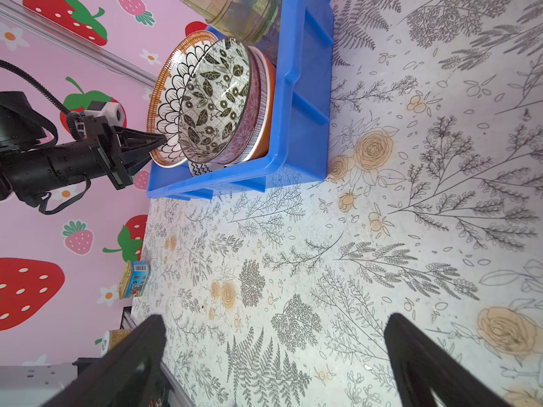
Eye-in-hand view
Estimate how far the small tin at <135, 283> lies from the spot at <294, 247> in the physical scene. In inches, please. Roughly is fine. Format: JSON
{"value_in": 22}
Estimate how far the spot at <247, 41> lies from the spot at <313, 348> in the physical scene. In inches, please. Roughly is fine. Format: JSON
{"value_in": 13}
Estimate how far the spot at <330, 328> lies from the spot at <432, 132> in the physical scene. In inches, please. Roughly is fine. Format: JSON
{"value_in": 8}
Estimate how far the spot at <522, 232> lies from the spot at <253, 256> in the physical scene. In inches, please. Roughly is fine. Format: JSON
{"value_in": 11}
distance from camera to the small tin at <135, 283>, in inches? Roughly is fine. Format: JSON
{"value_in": 25}
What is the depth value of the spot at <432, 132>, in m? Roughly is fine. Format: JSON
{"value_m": 0.19}
